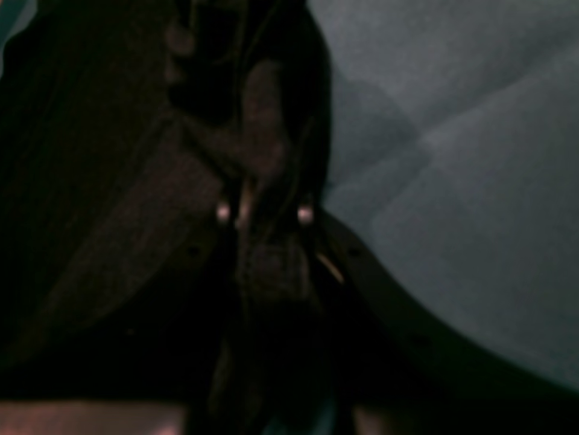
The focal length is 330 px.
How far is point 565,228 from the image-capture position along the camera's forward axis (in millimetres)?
97

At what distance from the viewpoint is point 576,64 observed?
103 millimetres

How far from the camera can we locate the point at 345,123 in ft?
0.455

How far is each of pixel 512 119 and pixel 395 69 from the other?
0.047m

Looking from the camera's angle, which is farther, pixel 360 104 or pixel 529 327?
pixel 360 104

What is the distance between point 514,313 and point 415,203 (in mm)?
44

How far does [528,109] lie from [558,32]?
1.05 inches

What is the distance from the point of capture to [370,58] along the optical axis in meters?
0.140

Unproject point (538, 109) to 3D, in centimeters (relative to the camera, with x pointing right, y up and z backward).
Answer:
(7.7, 3.3, -10.5)

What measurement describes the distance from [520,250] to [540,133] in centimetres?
3.6

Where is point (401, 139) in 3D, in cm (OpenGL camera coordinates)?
(4.2, 2.9, -12.7)

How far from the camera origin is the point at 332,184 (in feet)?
0.440

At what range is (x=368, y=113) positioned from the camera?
136mm

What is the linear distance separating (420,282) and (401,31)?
100mm

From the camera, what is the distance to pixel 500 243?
0.343 feet

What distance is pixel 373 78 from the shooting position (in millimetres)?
138

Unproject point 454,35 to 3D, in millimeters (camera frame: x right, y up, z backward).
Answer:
(61, 67, -125)

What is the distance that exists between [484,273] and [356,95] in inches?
3.28

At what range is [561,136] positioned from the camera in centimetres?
10.1

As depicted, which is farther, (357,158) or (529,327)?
(357,158)
